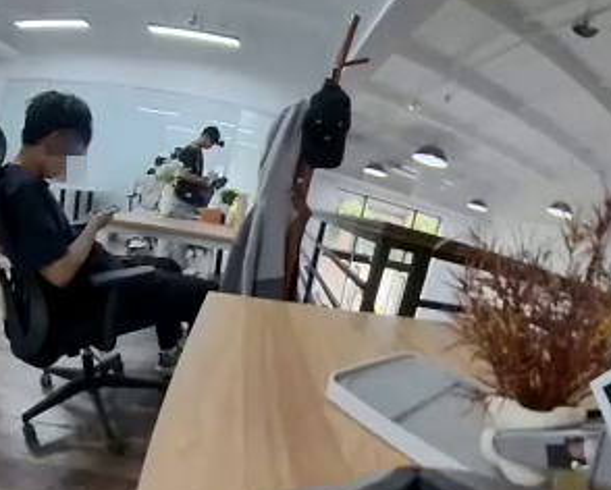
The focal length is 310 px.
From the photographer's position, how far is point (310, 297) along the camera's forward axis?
211.4cm

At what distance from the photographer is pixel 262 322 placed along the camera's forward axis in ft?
2.157

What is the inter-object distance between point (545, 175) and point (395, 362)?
24.436ft

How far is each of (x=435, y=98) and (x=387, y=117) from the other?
4.812 ft

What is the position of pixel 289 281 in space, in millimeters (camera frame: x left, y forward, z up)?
(59, 1177, -131)

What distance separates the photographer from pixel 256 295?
3.626 feet

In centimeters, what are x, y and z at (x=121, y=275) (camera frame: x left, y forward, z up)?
(63.7, 108.6, -8.1)

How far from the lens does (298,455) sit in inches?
11.52

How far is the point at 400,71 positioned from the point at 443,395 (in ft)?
18.371

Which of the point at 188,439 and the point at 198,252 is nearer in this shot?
the point at 188,439

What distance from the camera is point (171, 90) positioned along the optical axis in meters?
5.219

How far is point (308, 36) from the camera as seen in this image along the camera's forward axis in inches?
191.52

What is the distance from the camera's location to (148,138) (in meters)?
5.282

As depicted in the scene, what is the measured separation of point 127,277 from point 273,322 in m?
0.690

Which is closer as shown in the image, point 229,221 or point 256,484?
point 256,484

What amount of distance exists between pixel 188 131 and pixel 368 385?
5.742 meters

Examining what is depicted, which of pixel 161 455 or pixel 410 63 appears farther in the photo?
pixel 410 63

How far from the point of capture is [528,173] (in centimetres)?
596.2

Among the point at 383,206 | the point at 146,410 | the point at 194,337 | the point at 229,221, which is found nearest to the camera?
the point at 194,337

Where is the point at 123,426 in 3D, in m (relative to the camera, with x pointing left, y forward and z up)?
(0.831, 1.204, -0.720)

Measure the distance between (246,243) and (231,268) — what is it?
10.0cm

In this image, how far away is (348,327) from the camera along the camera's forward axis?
719mm

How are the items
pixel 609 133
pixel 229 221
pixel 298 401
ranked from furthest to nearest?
1. pixel 609 133
2. pixel 229 221
3. pixel 298 401
